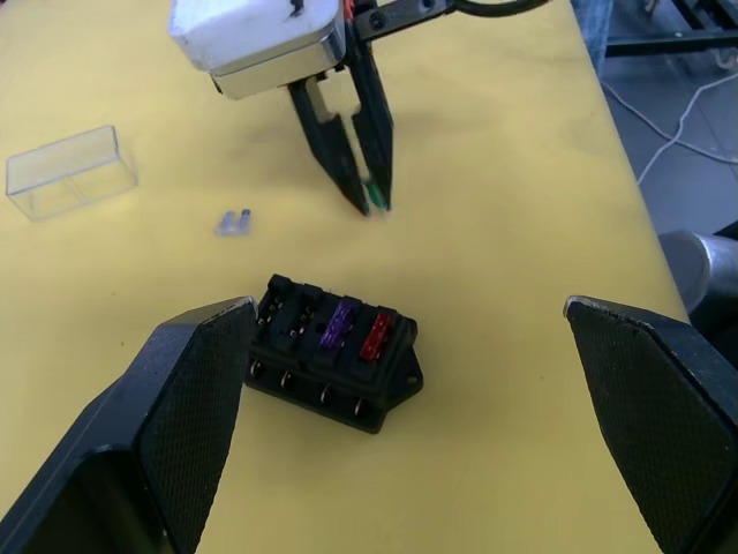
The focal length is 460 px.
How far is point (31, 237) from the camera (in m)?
0.271
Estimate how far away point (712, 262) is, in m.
0.379
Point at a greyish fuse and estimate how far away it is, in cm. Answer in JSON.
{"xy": [234, 223], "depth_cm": 25.6}
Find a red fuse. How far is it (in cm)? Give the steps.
Pixel: (375, 335)
Edges: (367, 360), (384, 313)
Size in the image = √((384 − 367)² + (360 − 313)²) = 50 px
Actual size ≈ 2.0 cm
Depth = focal length × actual size / size in the image = 460 × 2.0 / 50 = 18.4 cm
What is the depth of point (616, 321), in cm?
8.4
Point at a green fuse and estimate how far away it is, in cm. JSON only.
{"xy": [373, 195], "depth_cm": 24.4}
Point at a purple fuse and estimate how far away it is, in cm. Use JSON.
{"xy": [337, 328], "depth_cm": 17.9}
